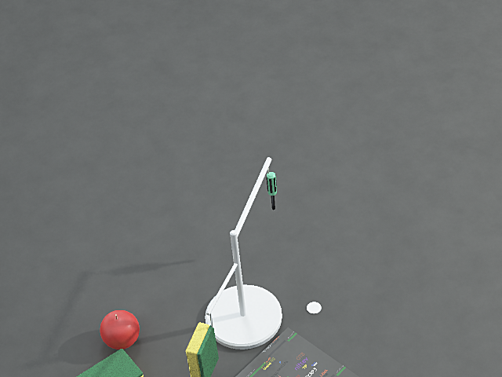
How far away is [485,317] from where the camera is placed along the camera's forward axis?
6.055 feet

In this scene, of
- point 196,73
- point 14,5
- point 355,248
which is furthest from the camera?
point 14,5

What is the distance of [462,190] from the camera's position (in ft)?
6.712

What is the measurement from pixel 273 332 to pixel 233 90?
626 mm

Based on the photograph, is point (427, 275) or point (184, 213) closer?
point (427, 275)

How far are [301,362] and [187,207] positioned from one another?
1.362 feet

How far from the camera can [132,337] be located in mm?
1824

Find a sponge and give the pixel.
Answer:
(202, 351)

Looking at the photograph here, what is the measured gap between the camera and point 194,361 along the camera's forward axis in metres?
1.698

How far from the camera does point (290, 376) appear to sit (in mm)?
1778

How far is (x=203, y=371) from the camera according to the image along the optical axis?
5.612 ft

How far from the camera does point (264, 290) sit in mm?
1900

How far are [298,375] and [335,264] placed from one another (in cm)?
24.8

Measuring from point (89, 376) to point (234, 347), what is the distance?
239 mm

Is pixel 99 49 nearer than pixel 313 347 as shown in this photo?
No

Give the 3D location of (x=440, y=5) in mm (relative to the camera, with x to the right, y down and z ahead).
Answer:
(413, -400, 2427)

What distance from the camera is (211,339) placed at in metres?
1.717

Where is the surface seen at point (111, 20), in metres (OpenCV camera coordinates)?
(-0.309, -0.372, 2.470)
